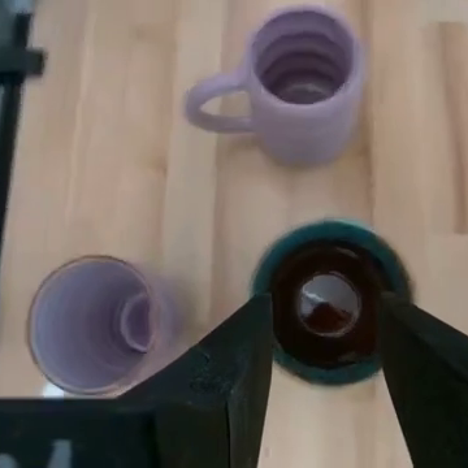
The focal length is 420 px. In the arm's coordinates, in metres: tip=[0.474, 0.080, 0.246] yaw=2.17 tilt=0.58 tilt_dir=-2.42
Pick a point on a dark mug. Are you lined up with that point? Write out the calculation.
Dark mug: at (326, 302)
Spot straight below the gripper: (326, 322)
Gap right in the image ≈ 0.002 m
Gap up in the image ≈ 0.015 m
Image right, in the arm's axes = (cos(yaw), sin(yaw)) = (cos(2.17), sin(2.17)) = (-0.564, 0.826)
Image up, in the arm's axes = (-sin(yaw), cos(yaw)) = (-0.826, -0.564)
Move = gap right × image right + gap up × image up = 0.002 × (-0.564, 0.826) + 0.015 × (-0.826, -0.564) = (-0.014, -0.007) m
Goal = tip + move = (0.474, 0.080) + (-0.014, -0.007) = (0.460, 0.073) m
Distance to move = √((-0.014)² + (-0.007)²) = 0.016 m
Lined up (within 0.02 m)? 0.016 < 0.02, so yes
